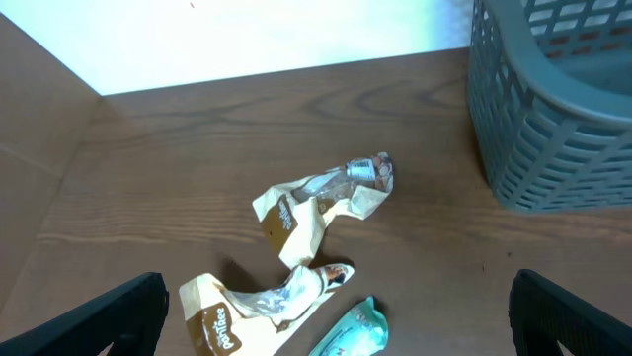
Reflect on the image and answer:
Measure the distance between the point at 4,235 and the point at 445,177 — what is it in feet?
2.45

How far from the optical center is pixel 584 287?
371 millimetres

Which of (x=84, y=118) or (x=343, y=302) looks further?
(x=84, y=118)

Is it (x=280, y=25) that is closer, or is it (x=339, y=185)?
(x=339, y=185)

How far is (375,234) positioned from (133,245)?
405 millimetres

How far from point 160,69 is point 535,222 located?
724mm

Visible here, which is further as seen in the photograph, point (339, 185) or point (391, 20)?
point (391, 20)

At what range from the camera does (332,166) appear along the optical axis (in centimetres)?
52.0

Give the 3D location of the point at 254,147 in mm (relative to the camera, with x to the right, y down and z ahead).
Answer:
(-115, -55, 574)

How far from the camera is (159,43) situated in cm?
60.5

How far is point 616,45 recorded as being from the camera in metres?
0.46

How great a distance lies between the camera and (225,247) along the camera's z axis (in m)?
0.50

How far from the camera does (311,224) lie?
0.43m

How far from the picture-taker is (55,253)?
1.875 feet

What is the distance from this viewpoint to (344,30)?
55.4 cm

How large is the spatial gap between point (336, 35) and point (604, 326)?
57.5 centimetres

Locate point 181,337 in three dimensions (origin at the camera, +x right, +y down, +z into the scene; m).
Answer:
(-0.195, 0.226, 0.452)

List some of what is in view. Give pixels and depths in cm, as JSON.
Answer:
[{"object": "teal packet", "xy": [351, 330], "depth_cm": 36.4}]
